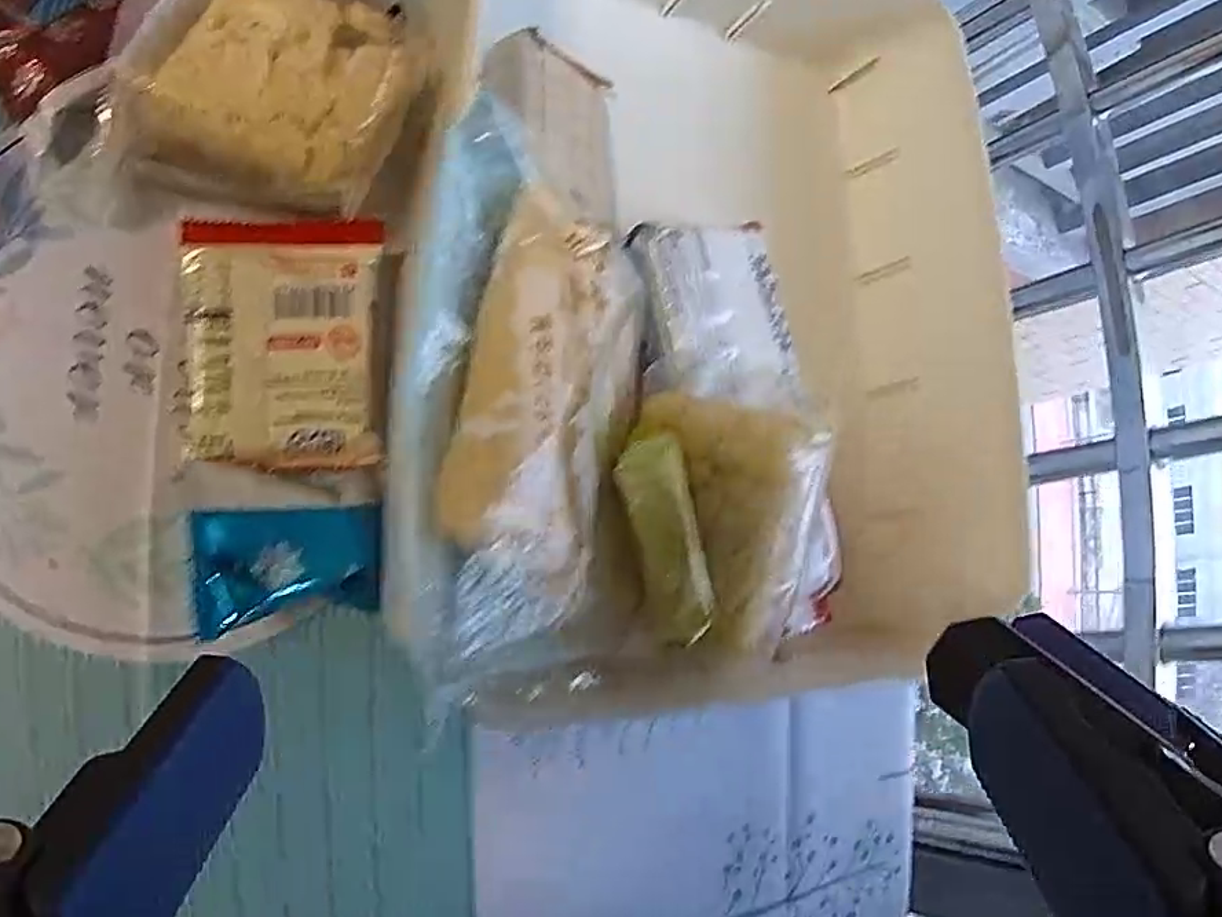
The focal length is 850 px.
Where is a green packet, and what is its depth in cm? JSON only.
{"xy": [670, 541], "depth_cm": 24.3}
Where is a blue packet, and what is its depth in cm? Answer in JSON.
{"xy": [281, 570], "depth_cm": 23.4}
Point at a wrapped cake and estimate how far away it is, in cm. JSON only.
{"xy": [269, 87], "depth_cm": 22.5}
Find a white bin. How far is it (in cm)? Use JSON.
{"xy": [903, 70], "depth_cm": 39.1}
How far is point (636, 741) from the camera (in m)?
0.317
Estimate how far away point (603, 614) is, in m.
0.250
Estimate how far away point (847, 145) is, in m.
0.424
